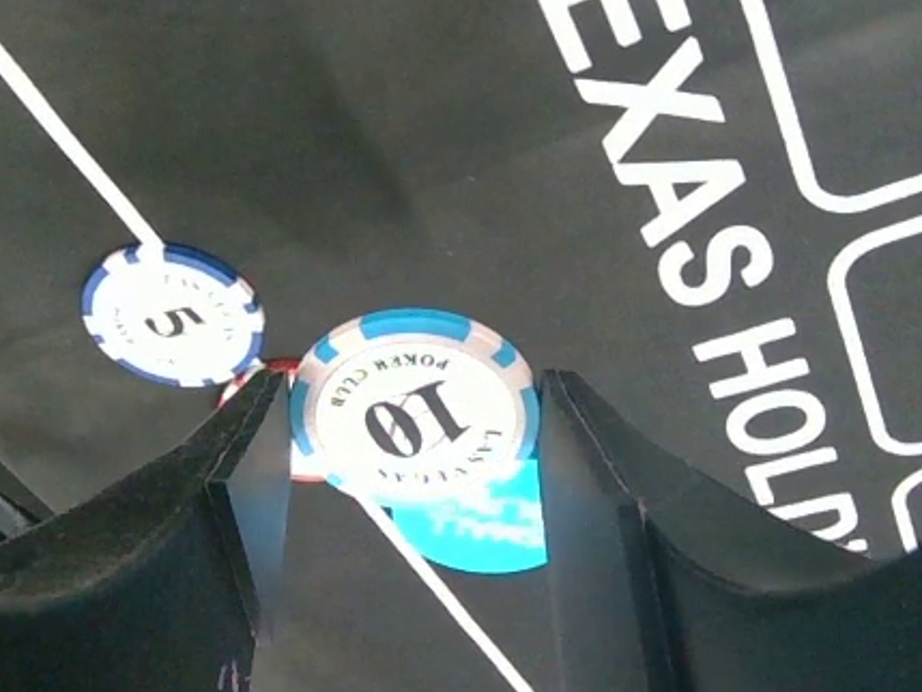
- Can I get the width of the white poker chip at <173, 314>?
- around 4.0 cm
